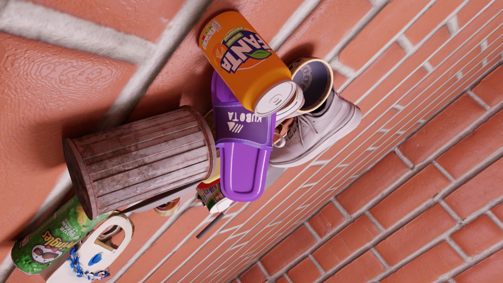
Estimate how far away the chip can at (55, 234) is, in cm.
65.1
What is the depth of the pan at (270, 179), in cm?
104.6
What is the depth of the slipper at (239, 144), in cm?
59.6
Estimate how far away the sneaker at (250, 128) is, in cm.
68.9
